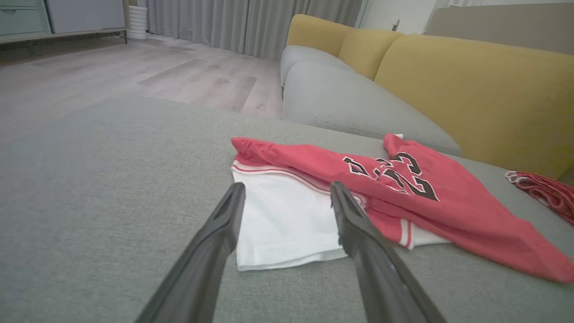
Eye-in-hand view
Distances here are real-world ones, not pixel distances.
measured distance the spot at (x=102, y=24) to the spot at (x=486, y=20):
10 feet
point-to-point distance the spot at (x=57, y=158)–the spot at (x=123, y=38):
11 feet
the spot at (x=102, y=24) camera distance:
6 feet
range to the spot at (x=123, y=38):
8 feet
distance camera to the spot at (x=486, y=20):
3 feet
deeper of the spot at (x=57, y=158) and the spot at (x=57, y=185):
The spot at (x=57, y=158)
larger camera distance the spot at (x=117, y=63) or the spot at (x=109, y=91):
The spot at (x=117, y=63)
